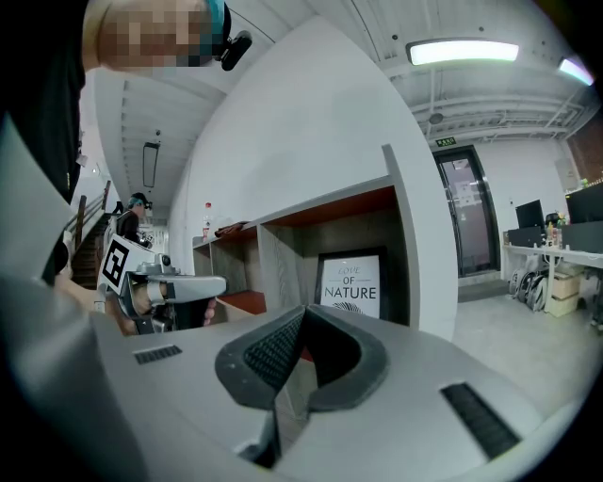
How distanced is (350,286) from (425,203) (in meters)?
0.220

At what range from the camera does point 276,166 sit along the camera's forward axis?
45.7cm

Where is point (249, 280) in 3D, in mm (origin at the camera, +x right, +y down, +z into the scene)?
(-223, 173, 540)

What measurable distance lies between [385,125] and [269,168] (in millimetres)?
387

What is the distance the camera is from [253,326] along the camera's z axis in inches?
2.58

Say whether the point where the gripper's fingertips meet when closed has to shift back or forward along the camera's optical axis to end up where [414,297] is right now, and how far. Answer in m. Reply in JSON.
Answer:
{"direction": "forward", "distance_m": 0.024}

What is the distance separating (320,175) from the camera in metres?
0.356

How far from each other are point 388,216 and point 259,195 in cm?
43.2

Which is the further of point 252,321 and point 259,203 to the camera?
point 259,203

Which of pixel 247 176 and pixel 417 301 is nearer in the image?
pixel 417 301

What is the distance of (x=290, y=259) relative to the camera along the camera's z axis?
0.343 m

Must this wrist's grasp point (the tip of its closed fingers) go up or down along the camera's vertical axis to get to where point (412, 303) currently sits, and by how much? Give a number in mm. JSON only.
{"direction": "down", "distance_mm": 23}

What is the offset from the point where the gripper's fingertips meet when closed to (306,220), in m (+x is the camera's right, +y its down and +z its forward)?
(0.012, -0.089, 0.200)

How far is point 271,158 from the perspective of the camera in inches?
18.70

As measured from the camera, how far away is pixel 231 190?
65.0 centimetres

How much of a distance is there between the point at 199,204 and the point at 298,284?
1.151 m

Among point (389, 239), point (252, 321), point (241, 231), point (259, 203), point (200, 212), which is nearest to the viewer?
point (252, 321)

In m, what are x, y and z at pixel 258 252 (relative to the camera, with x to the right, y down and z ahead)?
(-0.168, 0.057, 0.504)

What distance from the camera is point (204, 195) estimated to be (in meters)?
0.927

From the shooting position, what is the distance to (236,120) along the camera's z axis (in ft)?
2.321

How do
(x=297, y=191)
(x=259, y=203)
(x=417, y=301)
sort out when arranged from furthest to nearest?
1. (x=259, y=203)
2. (x=297, y=191)
3. (x=417, y=301)

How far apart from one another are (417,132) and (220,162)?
101.3cm

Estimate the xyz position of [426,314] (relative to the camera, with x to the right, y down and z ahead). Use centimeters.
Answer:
(23.7, 15.2, 20.6)

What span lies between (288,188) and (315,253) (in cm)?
21.4

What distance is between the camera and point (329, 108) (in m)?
0.335

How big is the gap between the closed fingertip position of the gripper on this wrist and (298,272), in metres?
0.256

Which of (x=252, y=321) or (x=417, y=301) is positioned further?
(x=417, y=301)
